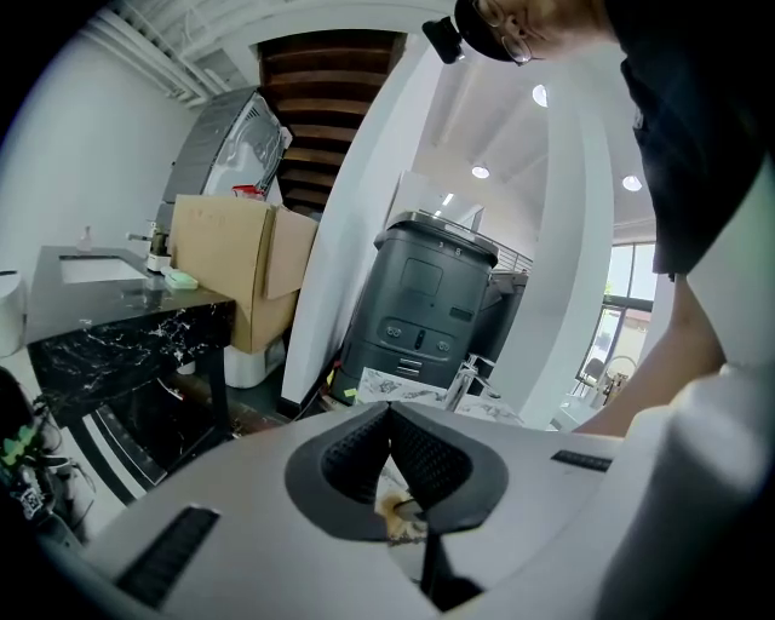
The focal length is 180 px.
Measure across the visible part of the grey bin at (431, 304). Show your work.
True size ≈ 53.6 cm
Edge pixels: (359, 298), (472, 333)
Size in the image = √((472 − 359)² + (333 − 298)²) = 118 px
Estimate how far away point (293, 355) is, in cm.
69.9
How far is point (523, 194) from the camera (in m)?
3.838
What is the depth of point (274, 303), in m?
0.548
